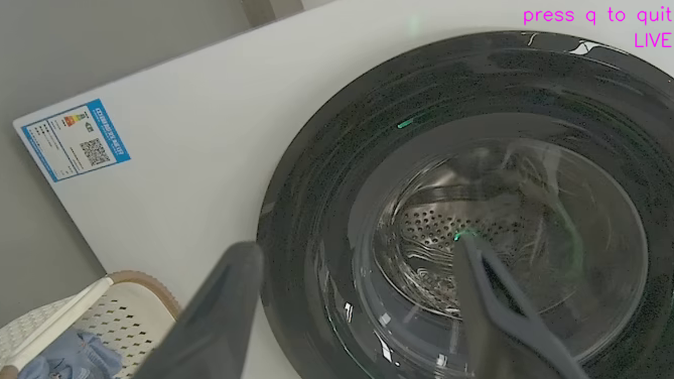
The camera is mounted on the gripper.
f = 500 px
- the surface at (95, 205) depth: 21.4 in.
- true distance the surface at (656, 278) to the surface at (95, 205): 22.1 in.
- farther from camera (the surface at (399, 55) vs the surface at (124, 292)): The surface at (124, 292).
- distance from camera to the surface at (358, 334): 20.9 in.
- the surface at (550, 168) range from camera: 17.6 in.
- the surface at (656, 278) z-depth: 17.8 in.
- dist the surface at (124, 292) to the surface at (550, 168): 16.7 in.
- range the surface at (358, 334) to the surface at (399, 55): 11.5 in.
